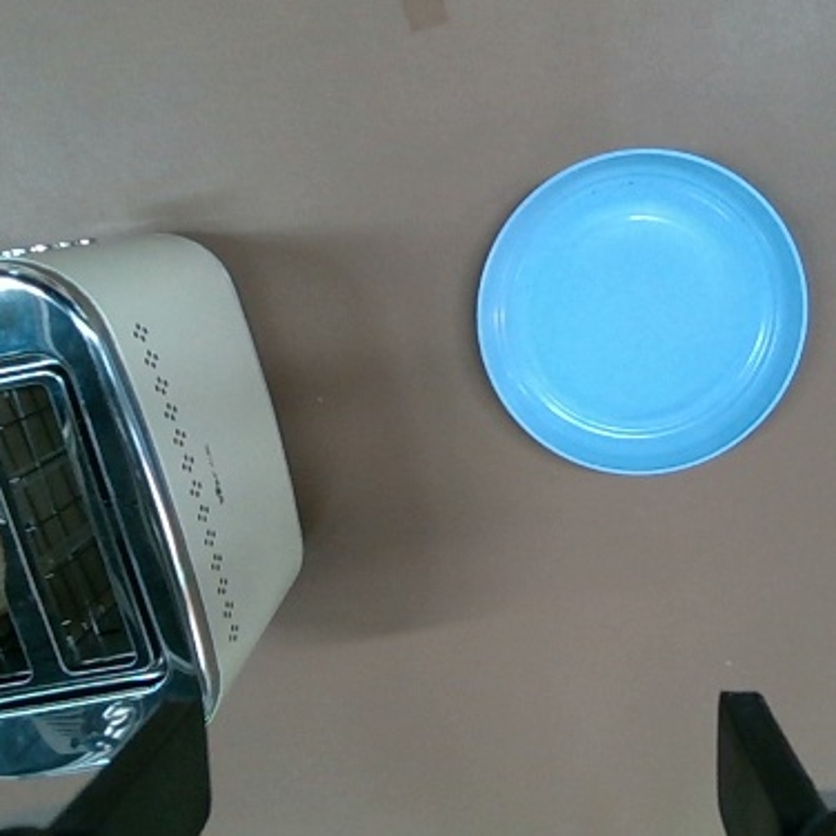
> Say someone nudges the toaster straight away from the middle of the picture. Would it slide right or left?
A) right
B) left
B
> In a 1x2 grid whose cells are indexed by decreasing x, which cell contains the toaster, column 1 or column 0?
A) column 1
B) column 0
A
> To centre the blue plate seen at <641, 303> in view, should the wrist camera pan left or right?
A) left
B) right
B
